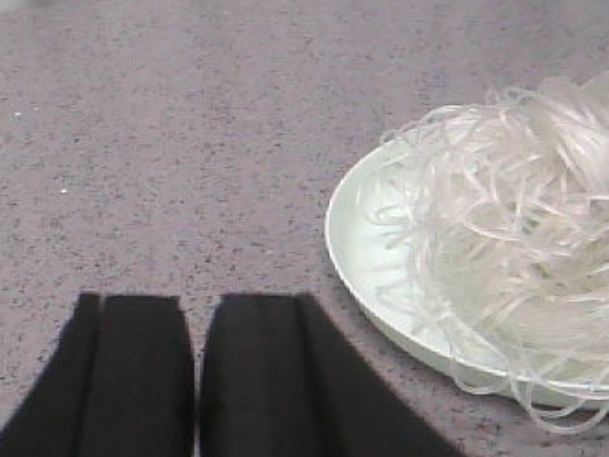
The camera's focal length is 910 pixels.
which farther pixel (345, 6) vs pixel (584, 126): Pixel (345, 6)
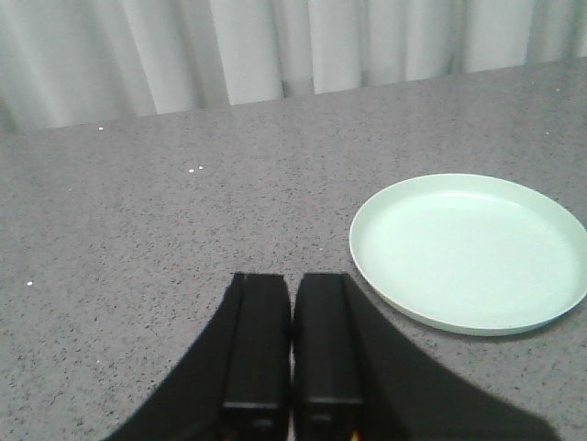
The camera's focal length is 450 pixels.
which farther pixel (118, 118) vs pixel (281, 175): Pixel (118, 118)
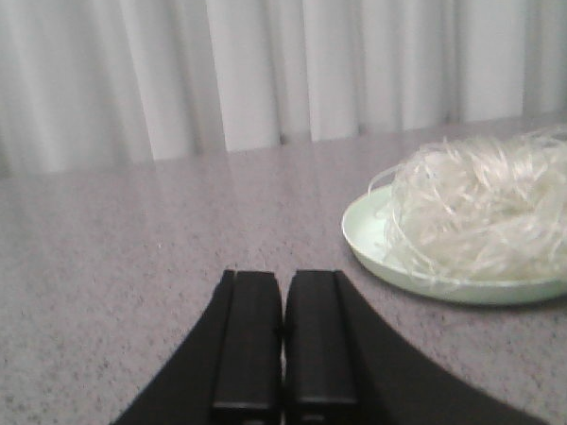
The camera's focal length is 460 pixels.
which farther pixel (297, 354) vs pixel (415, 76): Pixel (415, 76)
